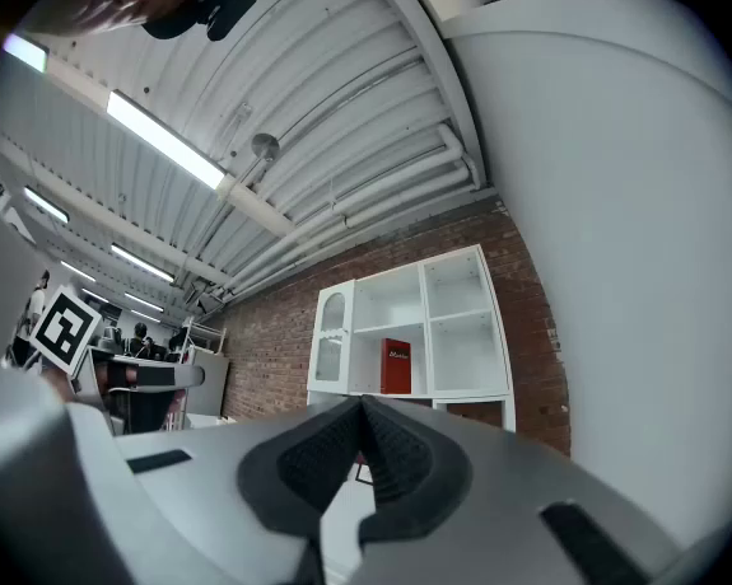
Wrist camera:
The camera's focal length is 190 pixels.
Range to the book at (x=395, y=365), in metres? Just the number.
0.855

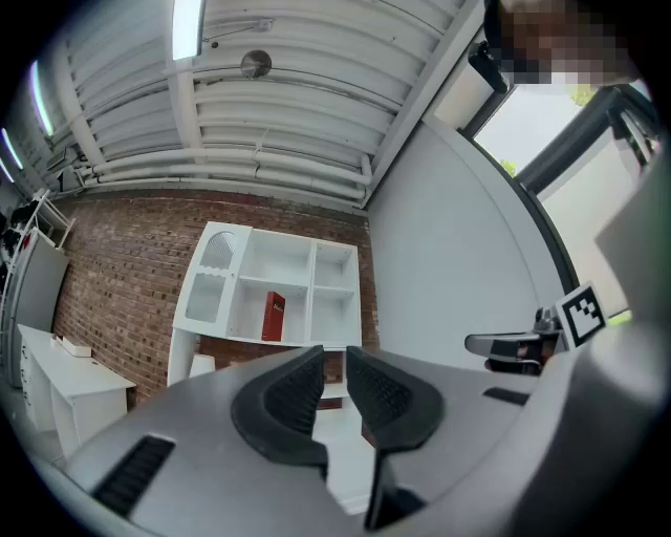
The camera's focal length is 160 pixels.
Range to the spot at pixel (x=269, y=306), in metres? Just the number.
0.762

